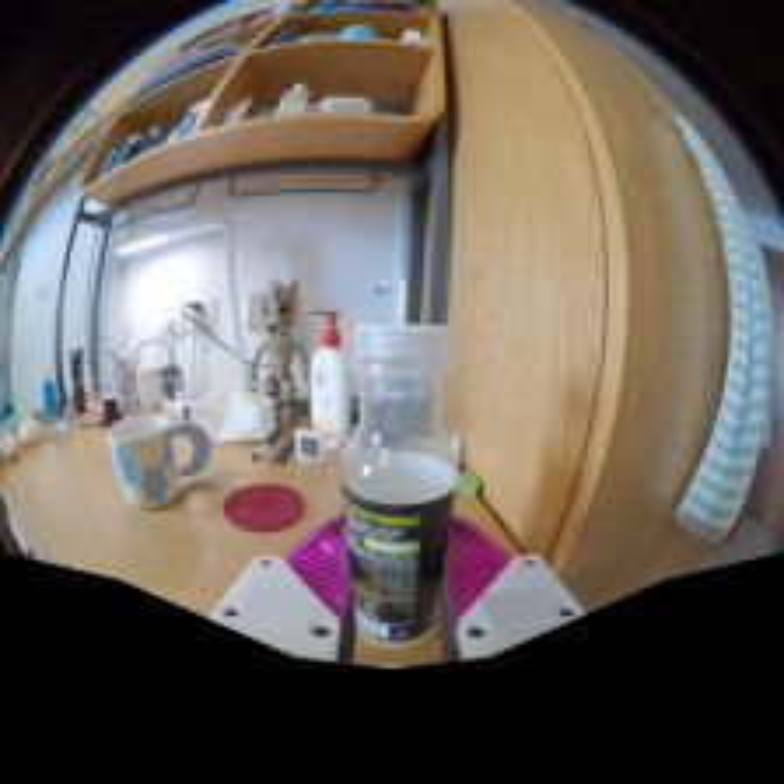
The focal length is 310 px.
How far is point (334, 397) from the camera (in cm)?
42.5
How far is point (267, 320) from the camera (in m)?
0.48
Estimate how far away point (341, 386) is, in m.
0.42
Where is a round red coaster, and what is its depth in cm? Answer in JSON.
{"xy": [253, 509], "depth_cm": 27.5}
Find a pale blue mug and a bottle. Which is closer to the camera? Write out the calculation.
Pale blue mug: at (141, 453), depth ≈ 21.3 cm
Bottle: at (397, 467), depth ≈ 9.5 cm
Compare the depths: 9.5 < 21.3
Answer: bottle
